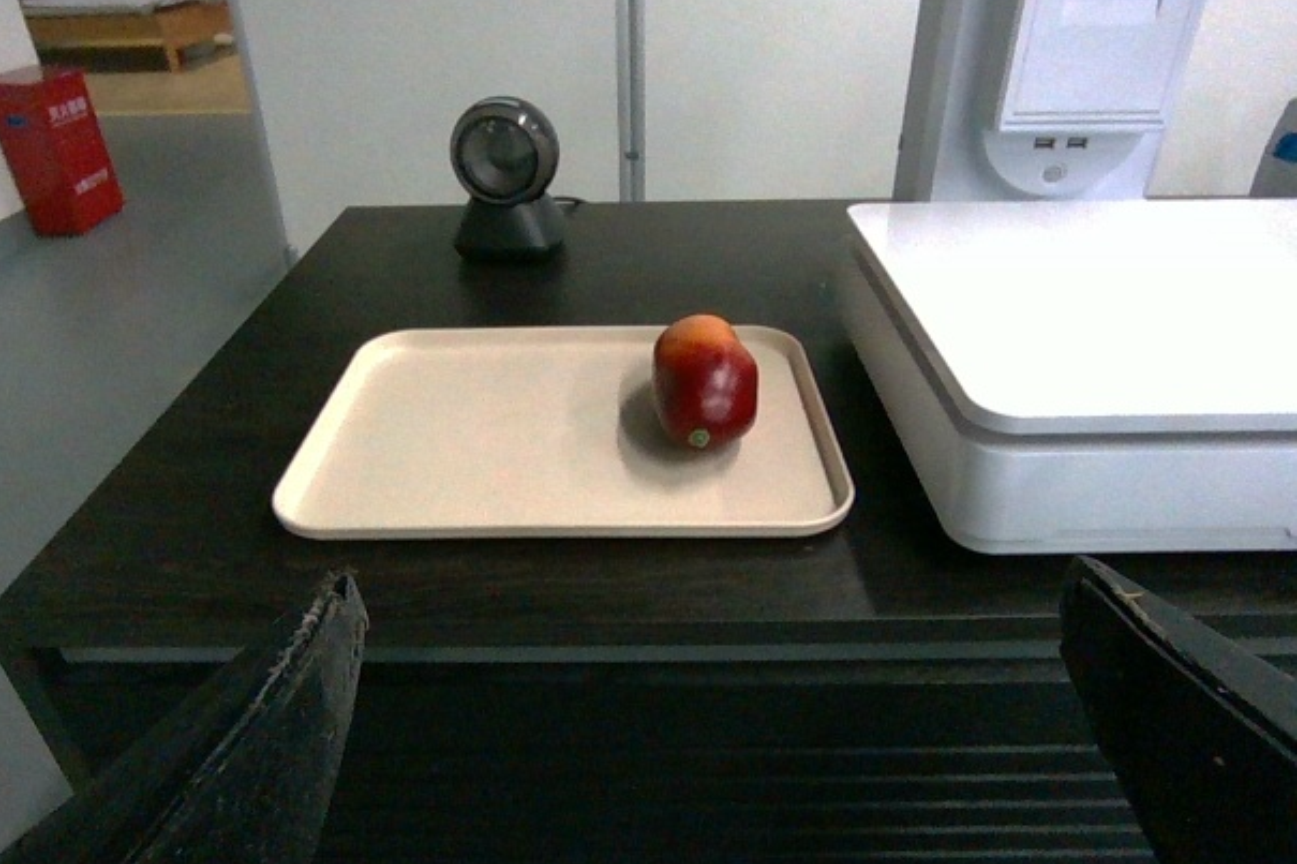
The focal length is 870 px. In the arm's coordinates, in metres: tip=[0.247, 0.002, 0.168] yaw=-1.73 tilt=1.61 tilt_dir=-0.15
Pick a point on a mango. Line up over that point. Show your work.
Mango: at (702, 380)
Where the gripper would land: below the image
Error right in the image ≈ 0.029 m
Error up in the image ≈ 0.339 m
Image right, in the arm's axes = (cos(yaw), sin(yaw)) = (cos(-1.73), sin(-1.73)) = (-0.159, -0.987)
Image up, in the arm's axes = (-sin(yaw), cos(yaw)) = (0.987, -0.159)
Move = error right · image right + error up · image up = 0.029 · (-0.159, -0.987) + 0.339 · (0.987, -0.159) = (0.330, -0.083) m
New position = tip + move = (0.247, 0.002) + (0.330, -0.083) = (0.577, -0.081) m
Distance to move = √(0.330² + (-0.083)²) = 0.340 m
Lined up already (within 0.02 m)? 0.340 ≥ 0.02, so no
